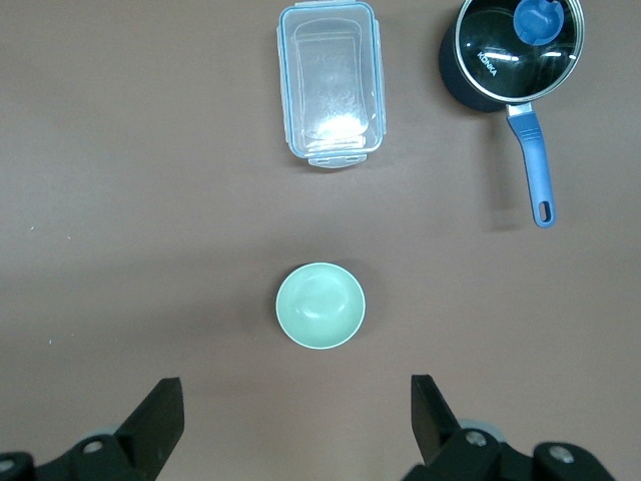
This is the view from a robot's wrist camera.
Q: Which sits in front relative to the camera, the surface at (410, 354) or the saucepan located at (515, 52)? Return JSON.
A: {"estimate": "saucepan located at (515, 52)"}
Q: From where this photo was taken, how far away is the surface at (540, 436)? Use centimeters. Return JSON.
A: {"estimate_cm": 66.7}
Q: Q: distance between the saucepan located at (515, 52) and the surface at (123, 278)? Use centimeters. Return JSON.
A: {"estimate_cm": 67.2}
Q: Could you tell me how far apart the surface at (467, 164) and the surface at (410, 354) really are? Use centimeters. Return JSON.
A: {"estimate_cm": 32.2}
